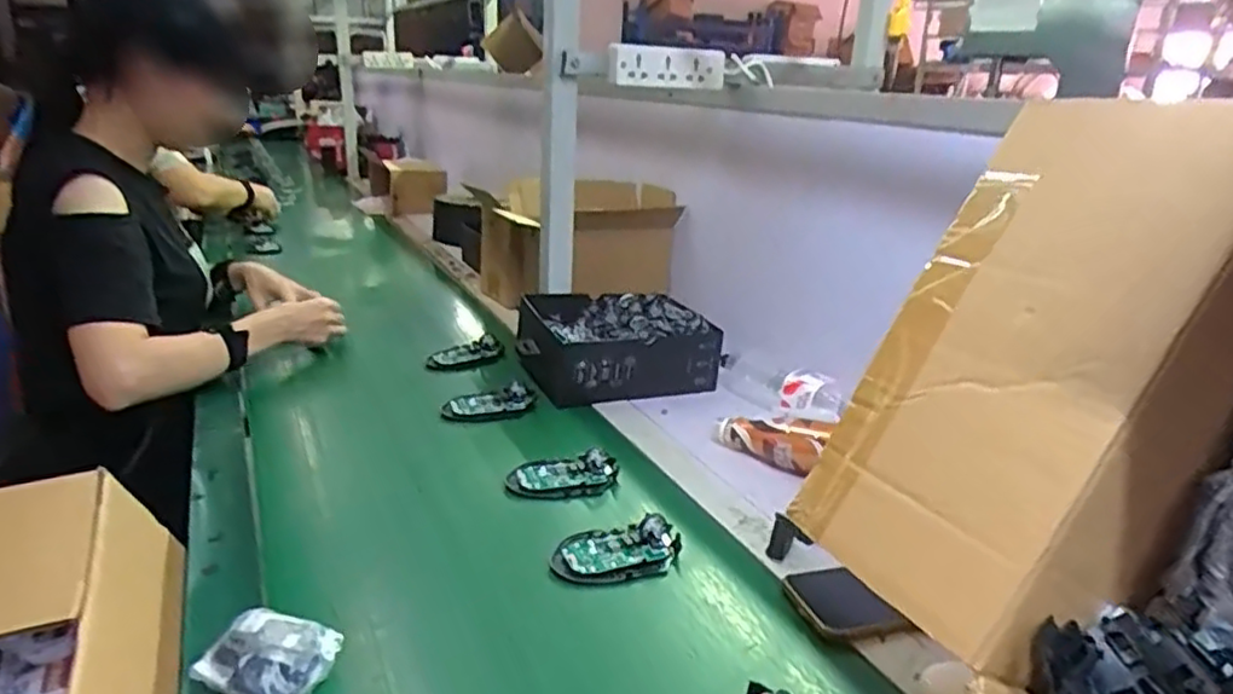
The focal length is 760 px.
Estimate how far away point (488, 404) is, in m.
0.939
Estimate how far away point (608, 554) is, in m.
0.648
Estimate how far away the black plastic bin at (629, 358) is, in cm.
105.2
